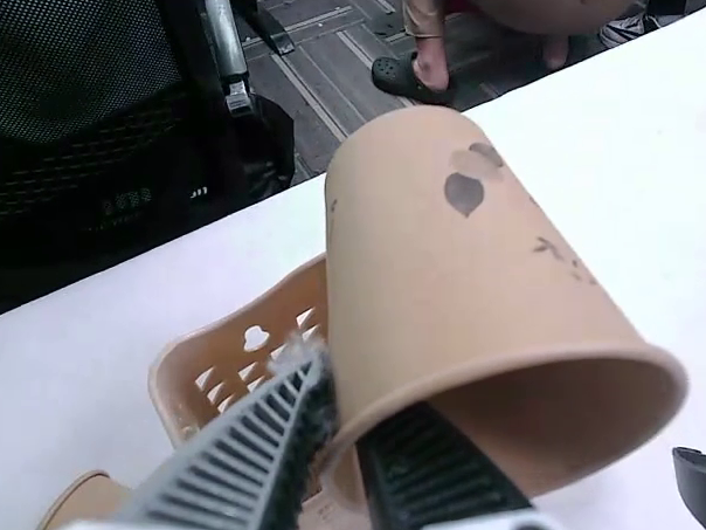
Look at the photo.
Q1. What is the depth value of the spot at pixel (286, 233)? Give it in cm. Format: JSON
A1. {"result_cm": 40.9}

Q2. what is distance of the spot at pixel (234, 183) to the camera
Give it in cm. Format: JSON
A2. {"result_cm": 77.0}

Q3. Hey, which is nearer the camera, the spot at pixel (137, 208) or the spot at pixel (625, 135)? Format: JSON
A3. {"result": "spot at pixel (625, 135)"}

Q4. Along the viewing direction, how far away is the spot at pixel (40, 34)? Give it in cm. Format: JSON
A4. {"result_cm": 48.2}

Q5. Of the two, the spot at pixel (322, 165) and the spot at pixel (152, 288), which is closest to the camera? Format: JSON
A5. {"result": "spot at pixel (152, 288)"}

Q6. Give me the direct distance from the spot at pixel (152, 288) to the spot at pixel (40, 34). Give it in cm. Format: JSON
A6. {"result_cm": 28.1}

